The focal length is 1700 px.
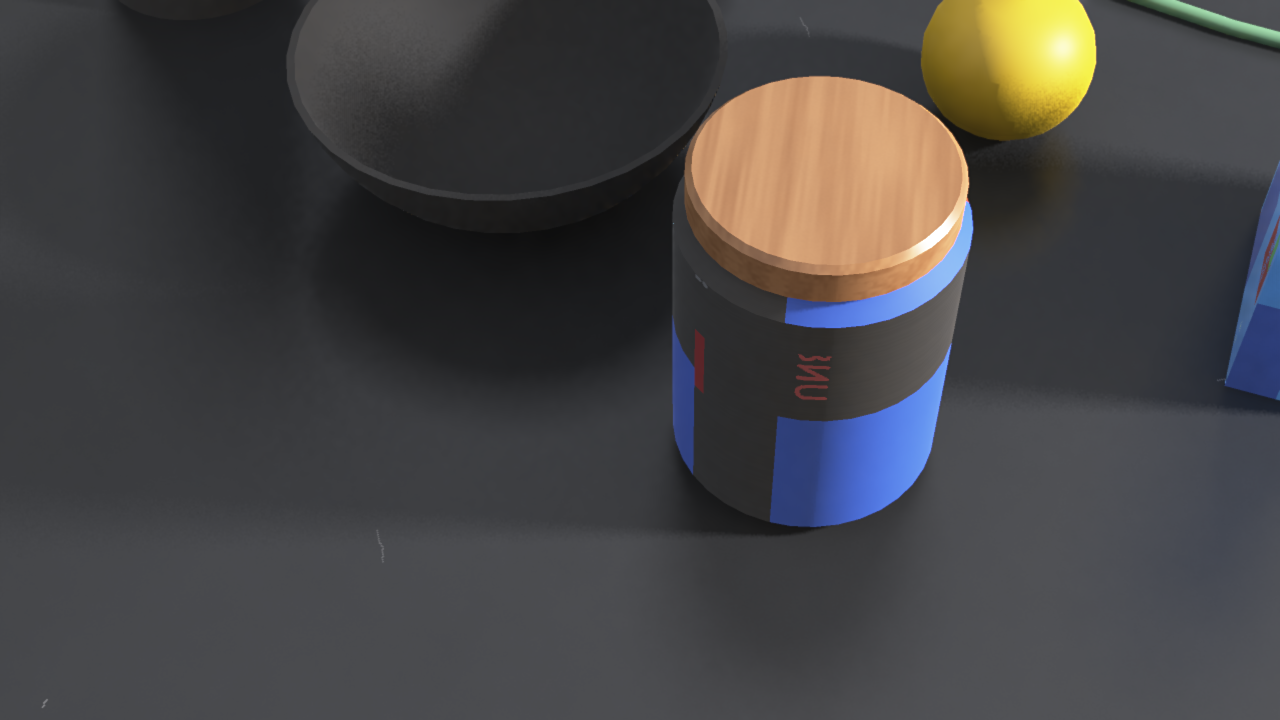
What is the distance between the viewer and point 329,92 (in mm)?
652

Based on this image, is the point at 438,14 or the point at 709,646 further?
the point at 438,14

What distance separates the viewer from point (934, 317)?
493mm

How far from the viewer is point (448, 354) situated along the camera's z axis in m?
0.611

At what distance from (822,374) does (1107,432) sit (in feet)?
0.467

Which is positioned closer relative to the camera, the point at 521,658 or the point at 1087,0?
the point at 521,658

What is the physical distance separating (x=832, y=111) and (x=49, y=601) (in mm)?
294

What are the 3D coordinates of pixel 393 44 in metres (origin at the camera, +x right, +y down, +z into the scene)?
(-0.099, -0.127, 0.684)

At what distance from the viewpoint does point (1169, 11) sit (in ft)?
2.365

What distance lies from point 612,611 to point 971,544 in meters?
0.120

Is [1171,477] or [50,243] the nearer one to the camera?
[1171,477]

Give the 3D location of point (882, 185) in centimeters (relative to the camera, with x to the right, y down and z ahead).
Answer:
(6.9, -5.0, 48.4)

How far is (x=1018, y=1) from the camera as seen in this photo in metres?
0.636

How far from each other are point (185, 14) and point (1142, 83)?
40.5 centimetres

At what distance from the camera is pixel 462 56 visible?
0.697 meters

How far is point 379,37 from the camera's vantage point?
2.231ft

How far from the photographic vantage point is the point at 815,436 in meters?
0.516
